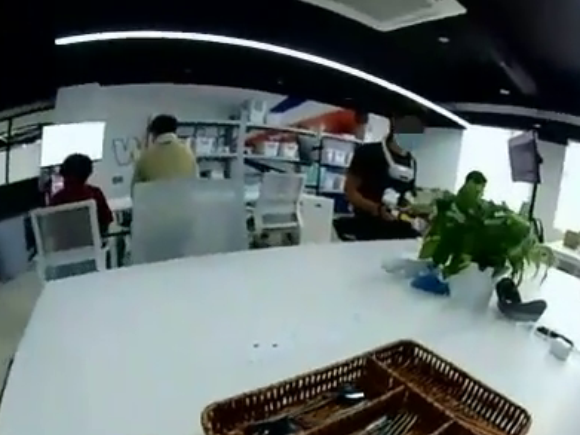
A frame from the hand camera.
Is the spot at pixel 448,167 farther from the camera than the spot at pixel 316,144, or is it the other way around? spot at pixel 448,167
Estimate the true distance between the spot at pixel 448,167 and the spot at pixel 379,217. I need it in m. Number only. 4.80
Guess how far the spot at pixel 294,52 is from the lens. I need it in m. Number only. 3.46
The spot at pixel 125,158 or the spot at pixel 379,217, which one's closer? spot at pixel 379,217
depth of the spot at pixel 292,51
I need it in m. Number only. 3.44
